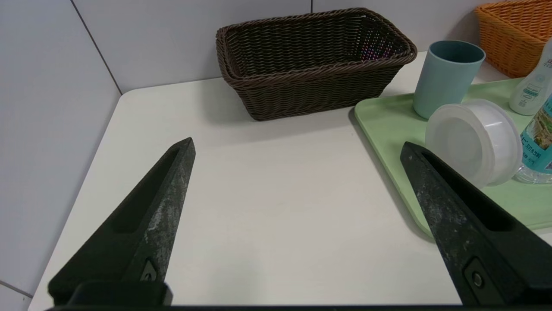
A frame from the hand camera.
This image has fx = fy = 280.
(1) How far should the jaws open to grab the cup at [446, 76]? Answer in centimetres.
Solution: About 7.0 cm, judging by the image.
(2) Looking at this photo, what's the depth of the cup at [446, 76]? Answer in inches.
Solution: The depth is 15.0 in.
